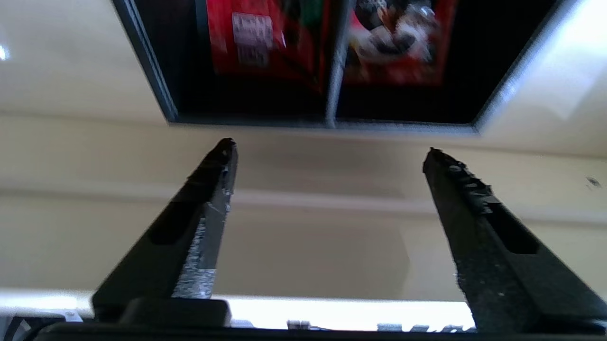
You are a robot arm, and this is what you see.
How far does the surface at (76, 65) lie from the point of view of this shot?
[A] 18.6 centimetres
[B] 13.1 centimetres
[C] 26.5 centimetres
[A]

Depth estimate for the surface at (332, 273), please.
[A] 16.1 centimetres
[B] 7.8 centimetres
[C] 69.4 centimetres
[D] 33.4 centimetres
[A]

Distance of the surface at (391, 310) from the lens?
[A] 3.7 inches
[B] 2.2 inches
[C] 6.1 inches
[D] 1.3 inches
[C]

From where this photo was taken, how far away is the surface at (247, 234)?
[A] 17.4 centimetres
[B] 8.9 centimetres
[A]

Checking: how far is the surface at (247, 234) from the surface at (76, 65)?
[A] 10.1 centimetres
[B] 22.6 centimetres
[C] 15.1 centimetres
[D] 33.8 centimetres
[C]

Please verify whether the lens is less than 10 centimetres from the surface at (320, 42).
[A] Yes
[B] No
[B]

